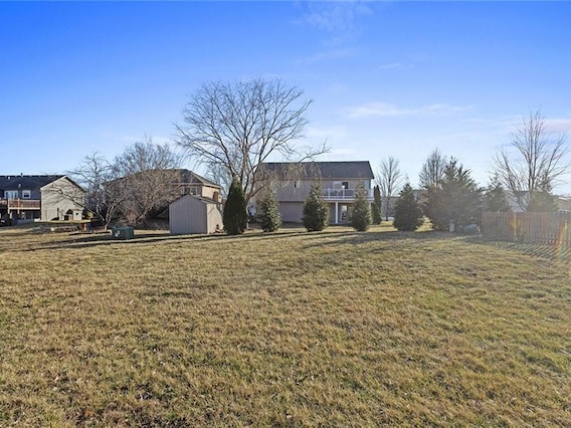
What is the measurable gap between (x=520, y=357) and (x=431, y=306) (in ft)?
6.21

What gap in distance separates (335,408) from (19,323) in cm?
580

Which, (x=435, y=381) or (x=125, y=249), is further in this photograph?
(x=125, y=249)

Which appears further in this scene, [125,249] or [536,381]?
[125,249]

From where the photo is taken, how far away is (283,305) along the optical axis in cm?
698

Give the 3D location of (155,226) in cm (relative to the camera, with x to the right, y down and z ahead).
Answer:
(-1002, 97, 2721)

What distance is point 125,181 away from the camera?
24714 millimetres

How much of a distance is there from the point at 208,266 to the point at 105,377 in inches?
218

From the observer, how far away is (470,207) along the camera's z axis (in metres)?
18.3

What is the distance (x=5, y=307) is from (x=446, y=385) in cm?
799

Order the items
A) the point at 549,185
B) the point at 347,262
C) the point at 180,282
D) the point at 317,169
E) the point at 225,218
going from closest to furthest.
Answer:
the point at 180,282, the point at 347,262, the point at 225,218, the point at 549,185, the point at 317,169

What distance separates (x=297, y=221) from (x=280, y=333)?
30.6 m

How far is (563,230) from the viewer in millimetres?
12190

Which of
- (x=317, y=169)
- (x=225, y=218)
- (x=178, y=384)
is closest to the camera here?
(x=178, y=384)

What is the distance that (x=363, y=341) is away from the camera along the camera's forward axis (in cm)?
558

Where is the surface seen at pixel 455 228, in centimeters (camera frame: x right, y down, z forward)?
(884, 76, 1856)

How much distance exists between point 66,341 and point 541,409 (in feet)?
21.4

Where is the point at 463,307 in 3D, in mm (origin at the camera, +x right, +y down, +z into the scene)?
(3401, 1793, 6822)

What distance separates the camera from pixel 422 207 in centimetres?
1943

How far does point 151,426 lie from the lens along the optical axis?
3772mm

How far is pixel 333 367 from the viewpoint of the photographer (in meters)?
4.87

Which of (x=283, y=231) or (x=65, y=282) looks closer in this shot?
(x=65, y=282)

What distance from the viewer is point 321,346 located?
5.43 metres
